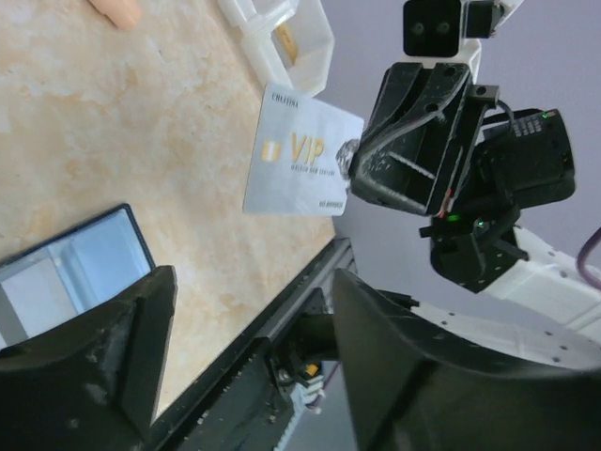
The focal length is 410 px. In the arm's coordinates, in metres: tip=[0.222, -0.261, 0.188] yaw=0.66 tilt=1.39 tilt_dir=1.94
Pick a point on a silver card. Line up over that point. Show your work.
Silver card: at (308, 132)
Going straight down, the gripper lands at: (9, 312)
Offset right in the image ~ 0.025 m
Offset up in the image ~ 0.072 m
Image right, in the arm's axes = (cos(yaw), sin(yaw)) = (cos(0.66), sin(0.66)) = (0.790, 0.613)
Image up, in the arm's axes = (-sin(yaw), cos(yaw)) = (-0.613, 0.790)
Move = offset right * image right + offset up * image up = 0.025 * (0.790, 0.613) + 0.072 * (-0.613, 0.790) = (-0.024, 0.072) m
Target = tip + move = (0.222, -0.261) + (-0.024, 0.072) = (0.198, -0.189) m
Distance to move = sqrt((-0.024)**2 + 0.072**2) = 0.076 m
Lined up to begin with (within 0.02 m)? 0.076 >= 0.02, so no
